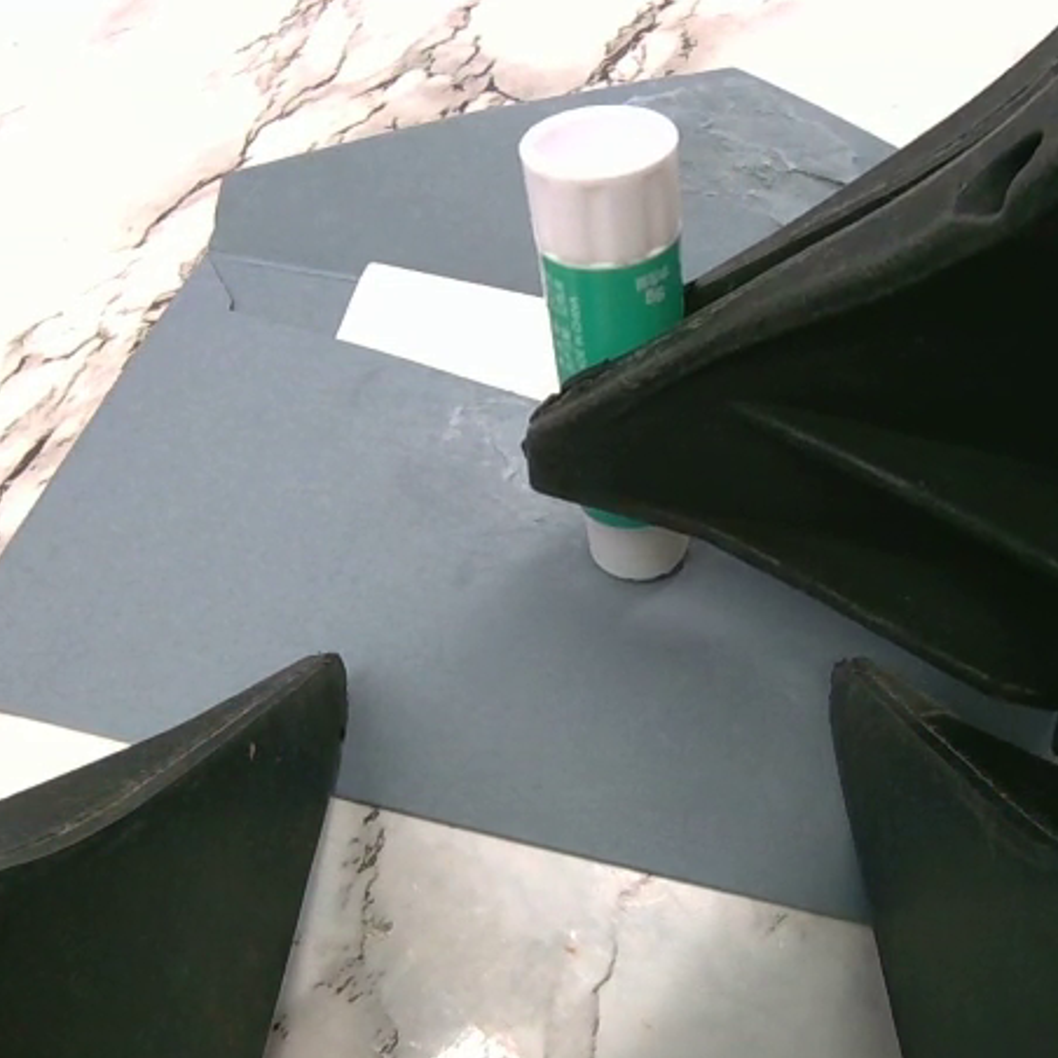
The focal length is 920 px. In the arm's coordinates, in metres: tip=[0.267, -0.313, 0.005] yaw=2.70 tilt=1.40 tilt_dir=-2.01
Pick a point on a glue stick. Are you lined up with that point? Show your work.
Glue stick: at (600, 162)
Spot straight below the gripper: (586, 693)
Gap right in the image ≈ 0.005 m
Gap up in the image ≈ 0.037 m
Image right, in the arm's axes = (cos(yaw), sin(yaw)) = (cos(2.70), sin(2.70)) = (-0.904, 0.427)
Image up, in the arm's axes = (-sin(yaw), cos(yaw)) = (-0.427, -0.904)
Move = gap right × image right + gap up × image up = 0.005 × (-0.904, 0.427) + 0.037 × (-0.427, -0.904) = (-0.020, -0.031) m
Target = tip + move = (0.267, -0.313) + (-0.020, -0.031) = (0.247, -0.344) m
Length of the move = √((-0.020)² + (-0.031)²) = 0.037 m
Lined up (within 0.02 m)? 0.037 ≥ 0.02, so no
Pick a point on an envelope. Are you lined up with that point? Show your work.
Envelope: at (277, 495)
Spot straight below the gripper: (586, 693)
Gap right in the image ≈ -0.060 m
Gap up in the image ≈ 0.040 m
Image right, in the arm's axes = (cos(yaw), sin(yaw)) = (cos(2.70), sin(2.70)) = (-0.904, 0.427)
Image up, in the arm's axes = (-sin(yaw), cos(yaw)) = (-0.427, -0.904)
Move = gap right × image right + gap up × image up = -0.060 × (-0.904, 0.427) + 0.040 × (-0.427, -0.904) = (0.037, -0.062) m
Target = tip + move = (0.267, -0.313) + (0.037, -0.062) = (0.304, -0.375) m
Length of the move = √(0.037² + (-0.062)²) = 0.072 m
Lined up (within 0.02 m)? 0.072 ≥ 0.02, so no
